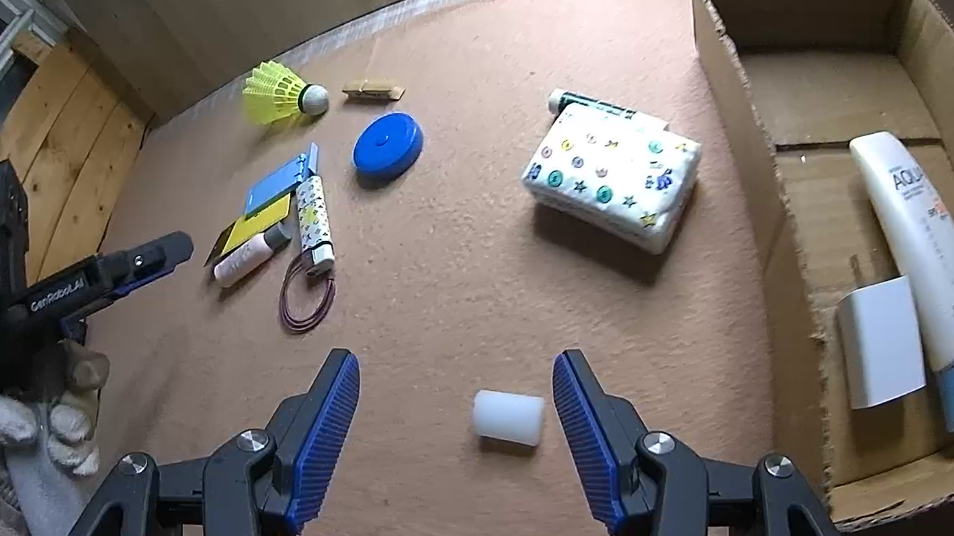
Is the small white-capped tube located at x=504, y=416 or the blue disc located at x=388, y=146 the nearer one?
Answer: small white-capped tube
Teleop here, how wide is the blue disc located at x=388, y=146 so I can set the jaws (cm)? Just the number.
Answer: 5.1
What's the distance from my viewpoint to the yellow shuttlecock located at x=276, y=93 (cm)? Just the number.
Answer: 34.3
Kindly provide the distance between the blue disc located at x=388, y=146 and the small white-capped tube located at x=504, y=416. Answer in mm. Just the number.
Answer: 185
